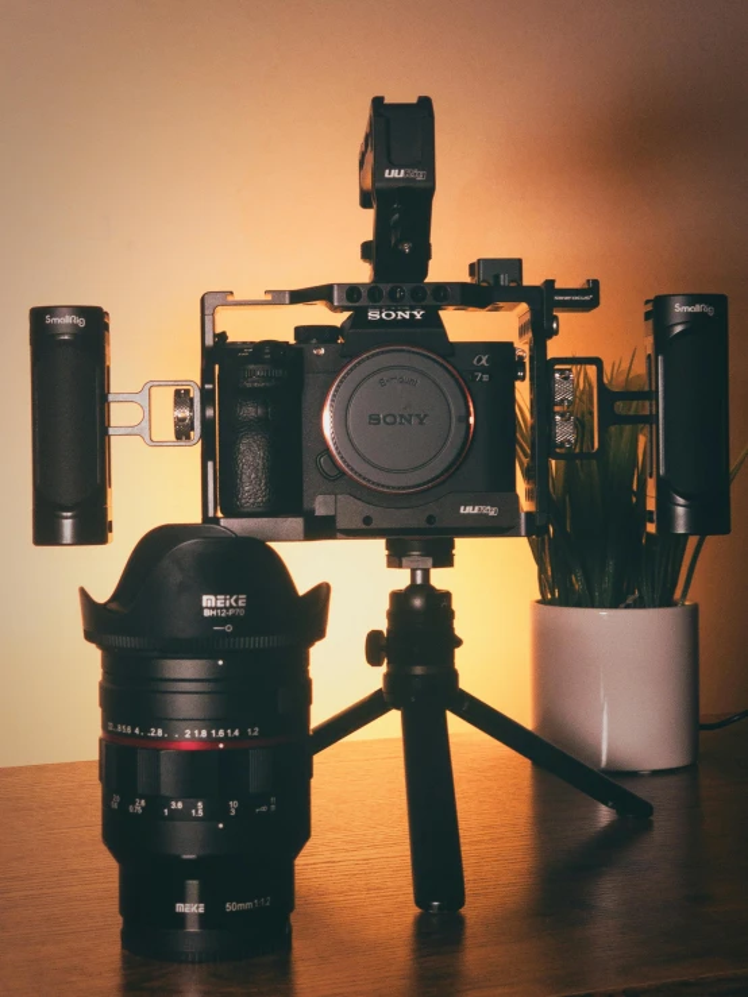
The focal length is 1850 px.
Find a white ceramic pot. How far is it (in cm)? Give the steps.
Location: (617, 684)
Endpoints: (531, 625), (697, 739)
Apparent span = sqrt((697 - 531)**2 + (739 - 625)**2) = 201 px
Real span ~ 10.1 cm
Depth = focal length * real span / apparent span = 1850 * 10.1 / 201 = 93.0 cm
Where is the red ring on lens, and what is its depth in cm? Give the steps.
Location: (192, 744)
Endpoints: (101, 739), (289, 742)
Apparent span = sqrt((289 - 101)**2 + (742 - 739)**2) = 188 px
Real span ~ 6.7 cm
Depth = focal length * real span / apparent span = 1850 * 6.7 / 188 = 65.9 cm
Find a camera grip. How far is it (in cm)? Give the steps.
Location: (70, 425)
Endpoints: (68, 309), (73, 544)
Apparent span = sqrt((73 - 68)**2 + (544 - 309)**2) = 235 px
Real span ~ 9.6 cm
Depth = focal length * real span / apparent span = 1850 * 9.6 / 235 = 75.6 cm
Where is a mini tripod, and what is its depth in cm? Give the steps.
Location: (425, 722)
Endpoints: (388, 541), (463, 903)
Apparent span = sqrt((463 - 388)**2 + (903 - 541)**2) = 370 px
Real span ~ 15.4 cm
Depth = focal length * real span / apparent span = 1850 * 15.4 / 370 = 77.0 cm
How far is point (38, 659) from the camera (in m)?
1.038
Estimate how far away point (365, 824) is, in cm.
83.2
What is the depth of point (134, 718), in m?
0.663
